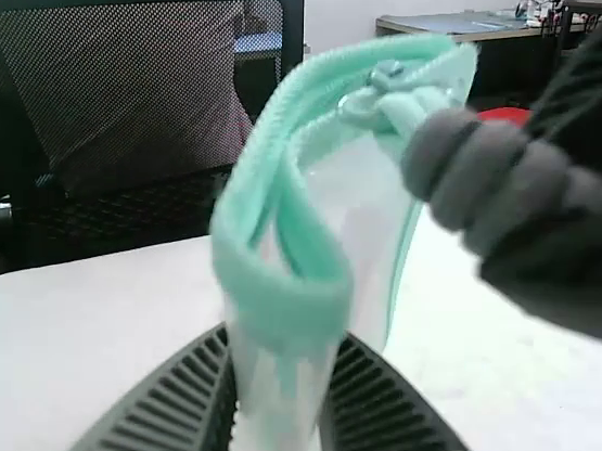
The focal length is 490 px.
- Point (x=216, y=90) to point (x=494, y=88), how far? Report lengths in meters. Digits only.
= 1.787
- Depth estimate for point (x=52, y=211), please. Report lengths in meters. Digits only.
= 0.708
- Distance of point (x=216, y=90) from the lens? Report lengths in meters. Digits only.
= 0.709
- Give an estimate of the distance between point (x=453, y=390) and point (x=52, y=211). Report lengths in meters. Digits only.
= 0.621
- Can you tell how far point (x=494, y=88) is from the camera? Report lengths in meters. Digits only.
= 2.160
